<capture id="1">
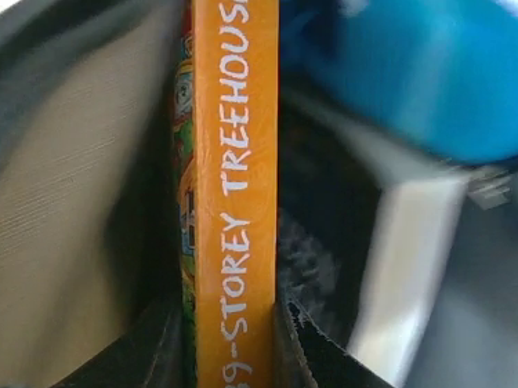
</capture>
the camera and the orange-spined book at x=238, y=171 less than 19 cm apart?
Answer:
yep
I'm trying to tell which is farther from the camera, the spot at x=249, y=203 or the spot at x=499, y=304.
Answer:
Farther: the spot at x=499, y=304
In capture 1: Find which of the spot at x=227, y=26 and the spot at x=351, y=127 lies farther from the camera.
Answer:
Probably the spot at x=351, y=127.
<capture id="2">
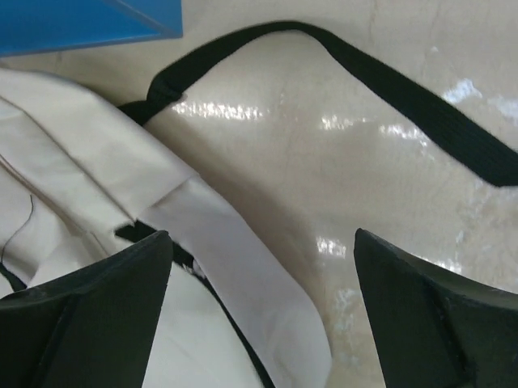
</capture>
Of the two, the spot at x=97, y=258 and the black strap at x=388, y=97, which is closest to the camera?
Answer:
The spot at x=97, y=258 is nearer the lens.
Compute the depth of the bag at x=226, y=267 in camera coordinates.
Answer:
About 18.9 cm.
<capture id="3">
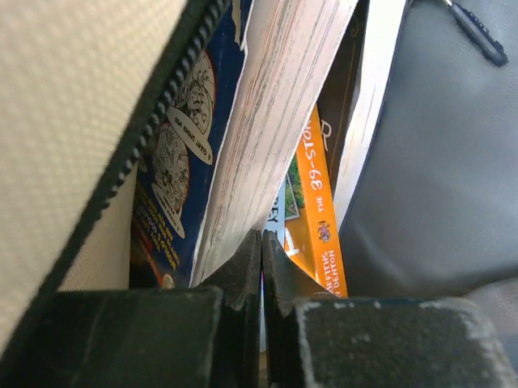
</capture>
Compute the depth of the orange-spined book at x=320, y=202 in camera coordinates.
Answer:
Estimated at 16.3 cm.
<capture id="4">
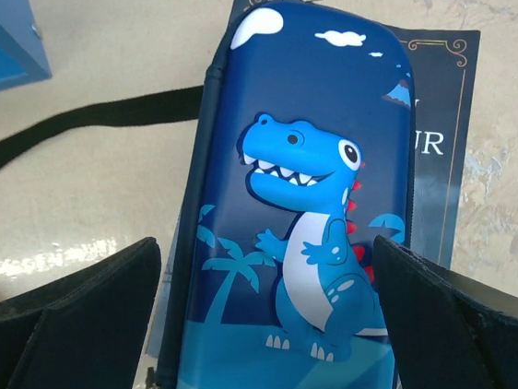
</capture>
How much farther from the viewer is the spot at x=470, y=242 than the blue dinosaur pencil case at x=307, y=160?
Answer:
Just about 13.9 cm.
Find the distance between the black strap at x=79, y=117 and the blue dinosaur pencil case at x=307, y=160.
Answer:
Around 19.8 cm.
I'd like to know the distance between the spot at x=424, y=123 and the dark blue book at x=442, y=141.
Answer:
Straight line: 1.4 cm.
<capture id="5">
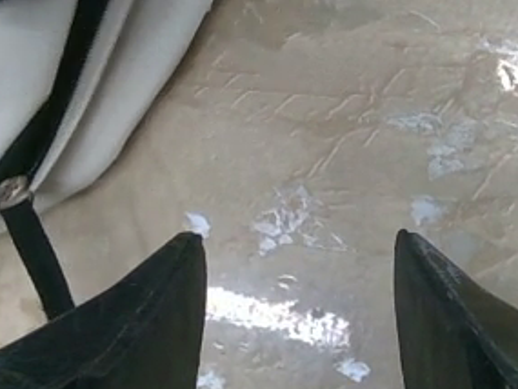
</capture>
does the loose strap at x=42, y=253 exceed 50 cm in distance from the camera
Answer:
nope
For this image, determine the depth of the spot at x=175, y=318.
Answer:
I'd say 11.6 cm.
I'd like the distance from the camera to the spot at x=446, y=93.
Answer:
Somewhere near 21.1 cm.
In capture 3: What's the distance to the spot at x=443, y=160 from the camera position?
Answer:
About 14.3 cm.
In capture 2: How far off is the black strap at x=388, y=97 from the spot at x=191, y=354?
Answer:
Somewhere around 22.0 cm.
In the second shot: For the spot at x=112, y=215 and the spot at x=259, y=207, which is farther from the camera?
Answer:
The spot at x=259, y=207 is more distant.
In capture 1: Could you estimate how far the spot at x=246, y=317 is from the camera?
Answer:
I'd say 11.3 cm.
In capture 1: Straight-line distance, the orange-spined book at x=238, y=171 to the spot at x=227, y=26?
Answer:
It comes to 2.9 cm.
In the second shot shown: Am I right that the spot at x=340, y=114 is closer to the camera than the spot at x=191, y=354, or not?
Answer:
nope
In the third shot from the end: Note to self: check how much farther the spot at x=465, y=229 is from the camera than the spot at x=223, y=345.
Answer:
I'd say 10.1 cm.
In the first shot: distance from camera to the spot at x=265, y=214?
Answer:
Roughly 11.5 cm.
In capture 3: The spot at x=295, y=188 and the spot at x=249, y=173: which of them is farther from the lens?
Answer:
The spot at x=295, y=188 is further.
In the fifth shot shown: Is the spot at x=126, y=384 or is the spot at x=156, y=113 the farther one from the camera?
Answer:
That's the spot at x=156, y=113.
